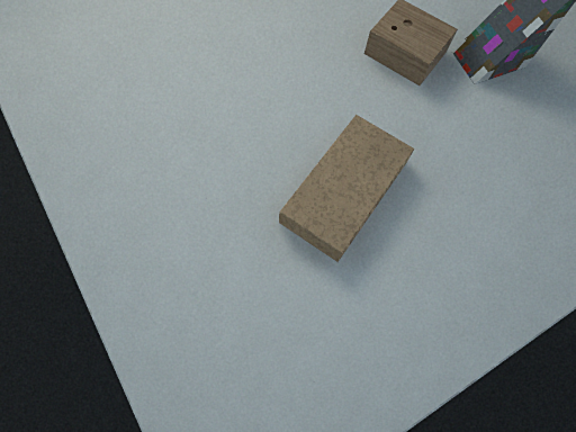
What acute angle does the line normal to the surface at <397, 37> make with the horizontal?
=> about 89 deg
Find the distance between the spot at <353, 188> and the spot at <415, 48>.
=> about 18.8 cm
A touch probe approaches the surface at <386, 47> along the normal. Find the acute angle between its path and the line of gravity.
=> about 89 deg
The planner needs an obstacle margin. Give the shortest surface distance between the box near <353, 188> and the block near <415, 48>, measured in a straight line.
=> about 9.9 cm
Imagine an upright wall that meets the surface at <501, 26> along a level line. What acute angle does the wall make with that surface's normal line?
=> about 59 deg
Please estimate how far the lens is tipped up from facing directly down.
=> about 23 deg
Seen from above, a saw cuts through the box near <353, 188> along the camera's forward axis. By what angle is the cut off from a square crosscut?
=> about 55 deg
